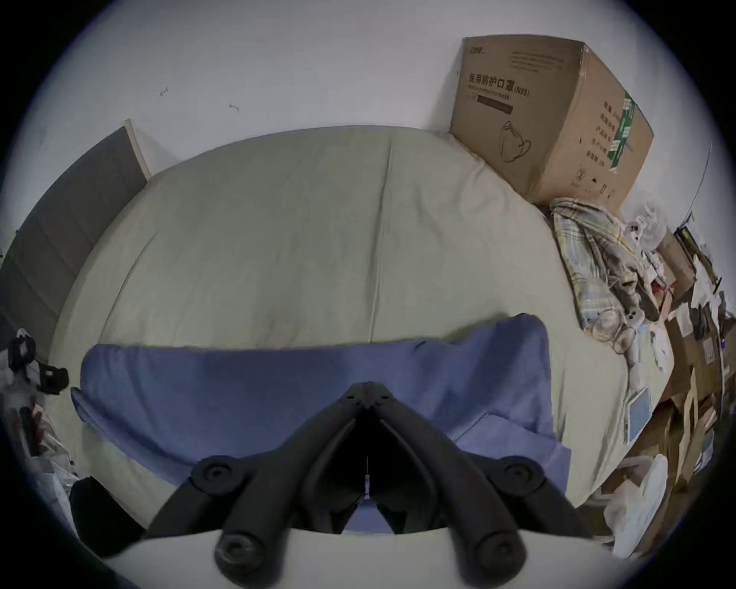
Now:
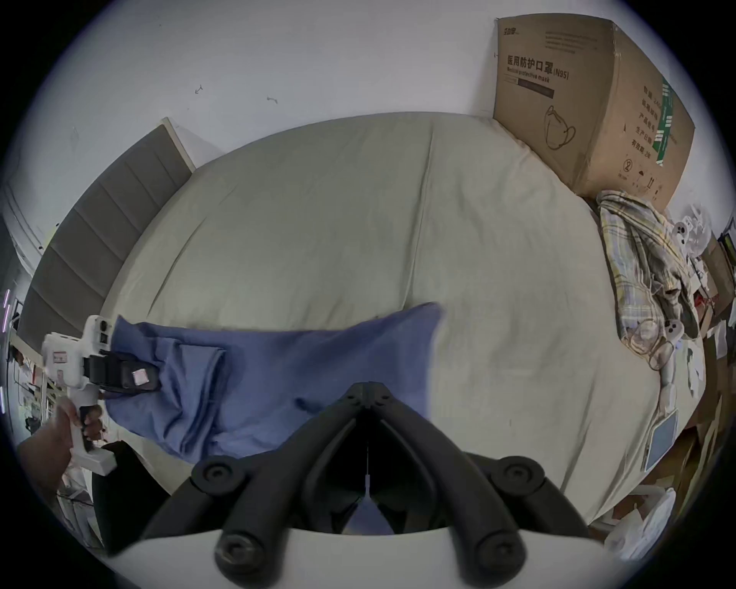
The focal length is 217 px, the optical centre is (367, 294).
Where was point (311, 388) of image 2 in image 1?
[285, 404]
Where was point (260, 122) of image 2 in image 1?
[220, 130]
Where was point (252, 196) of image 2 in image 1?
[209, 206]
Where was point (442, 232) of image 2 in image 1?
[404, 241]
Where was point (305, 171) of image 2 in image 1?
[264, 181]
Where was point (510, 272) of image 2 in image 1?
[471, 276]
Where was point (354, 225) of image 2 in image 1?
[315, 235]
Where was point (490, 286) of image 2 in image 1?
[453, 290]
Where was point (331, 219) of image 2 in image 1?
[292, 230]
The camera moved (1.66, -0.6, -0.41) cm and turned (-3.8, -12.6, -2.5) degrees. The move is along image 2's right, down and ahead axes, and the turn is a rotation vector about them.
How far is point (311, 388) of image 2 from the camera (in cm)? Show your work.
Match in image 1: (285, 404)
Lens distortion: too large to triangulate
Depth by eye ≈ 19.9 cm
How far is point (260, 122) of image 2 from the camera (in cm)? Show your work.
Match in image 1: (220, 130)
Lens distortion: too large to triangulate
Depth by eye ≈ 69.3 cm
